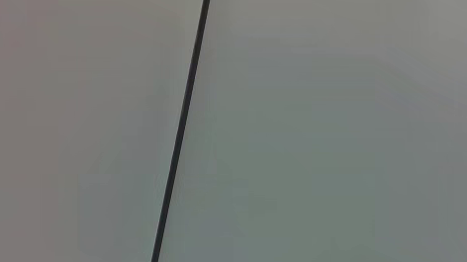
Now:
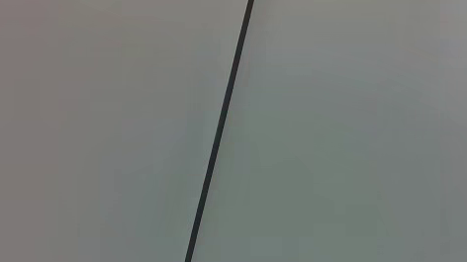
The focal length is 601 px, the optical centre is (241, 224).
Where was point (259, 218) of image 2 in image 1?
[232, 201]
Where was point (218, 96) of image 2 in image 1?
[182, 73]
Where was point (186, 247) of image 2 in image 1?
[155, 235]
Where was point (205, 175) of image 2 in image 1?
[172, 158]
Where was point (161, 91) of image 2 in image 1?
[121, 70]
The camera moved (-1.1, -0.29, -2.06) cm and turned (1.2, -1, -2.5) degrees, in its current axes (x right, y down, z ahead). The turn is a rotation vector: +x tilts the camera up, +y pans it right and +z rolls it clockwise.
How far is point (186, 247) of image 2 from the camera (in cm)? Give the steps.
Match in image 1: (155, 235)
Lens distortion: small
Corrected for the turn = (155, 235) rotated by (-1.2, 1, 2.5) degrees = (165, 244)
Disparity in x = 165 - 186 = -21 px
Pixels from centre = 165 - 241 = -76 px
Depth = (focal length × move right - pixels from centre × move ahead) / disparity = (601 × (-1.1) - (-76) × (-2.06)) / (-21) = (-661.1 - 156.56) / (-21) = -817.66 / (-21) = 38.9 cm
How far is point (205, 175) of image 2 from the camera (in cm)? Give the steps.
Match in image 1: (172, 158)
Lens distortion: small
Corrected for the turn = (172, 158) rotated by (-1.2, 1, 2.5) degrees = (185, 168)
Disparity in x = 185 - 205 = -20 px
Pixels from centre = 185 - 241 = -56 px
Depth = (focal length × move right - pixels from centre × move ahead) / disparity = (601 × (-1.1) - (-56) × (-2.06)) / (-20) = (-661.1 - 115.36) / (-20) = -776.46 / (-20) = 38.8 cm
